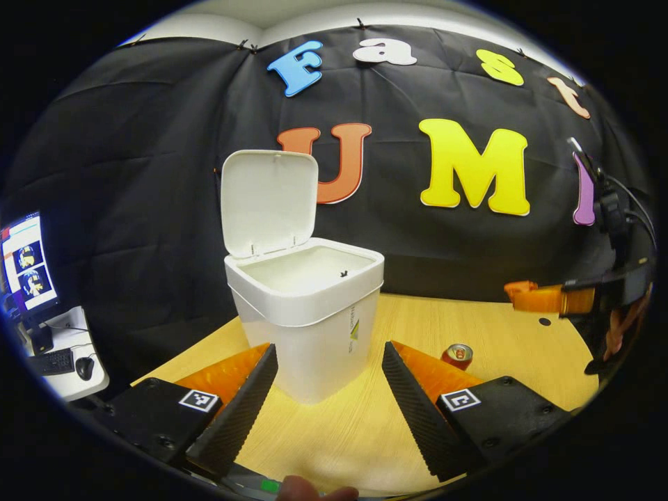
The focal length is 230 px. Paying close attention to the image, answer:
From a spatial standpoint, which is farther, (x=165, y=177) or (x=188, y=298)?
(x=188, y=298)

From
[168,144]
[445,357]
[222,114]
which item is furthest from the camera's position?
[222,114]

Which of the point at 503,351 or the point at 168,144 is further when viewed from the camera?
the point at 168,144

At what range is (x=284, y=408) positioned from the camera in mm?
296

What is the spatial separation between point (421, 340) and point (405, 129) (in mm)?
652

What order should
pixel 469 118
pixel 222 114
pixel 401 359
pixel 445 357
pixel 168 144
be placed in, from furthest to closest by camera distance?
1. pixel 222 114
2. pixel 168 144
3. pixel 469 118
4. pixel 445 357
5. pixel 401 359

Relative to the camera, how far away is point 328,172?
64.9 cm

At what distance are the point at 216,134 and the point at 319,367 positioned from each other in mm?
915

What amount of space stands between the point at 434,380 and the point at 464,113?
2.393 feet

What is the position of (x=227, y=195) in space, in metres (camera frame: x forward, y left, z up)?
(0.293, 0.156, 0.094)

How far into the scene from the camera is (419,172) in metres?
0.557

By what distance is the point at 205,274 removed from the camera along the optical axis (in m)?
0.777

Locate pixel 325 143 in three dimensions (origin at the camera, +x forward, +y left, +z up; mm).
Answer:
(624, 27, 380)

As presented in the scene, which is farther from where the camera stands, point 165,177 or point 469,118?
point 165,177

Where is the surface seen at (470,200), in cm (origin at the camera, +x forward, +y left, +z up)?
(52.7, -38.0, 16.1)

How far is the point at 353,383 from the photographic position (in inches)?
14.48

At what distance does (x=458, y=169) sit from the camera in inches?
20.19

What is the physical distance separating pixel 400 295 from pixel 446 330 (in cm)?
22.2

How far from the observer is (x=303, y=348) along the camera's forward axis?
248 millimetres

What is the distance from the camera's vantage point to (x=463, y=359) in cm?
29.6

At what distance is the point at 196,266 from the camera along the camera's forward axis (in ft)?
2.436

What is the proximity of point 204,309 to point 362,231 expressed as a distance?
72.5cm

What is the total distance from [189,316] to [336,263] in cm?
73.3
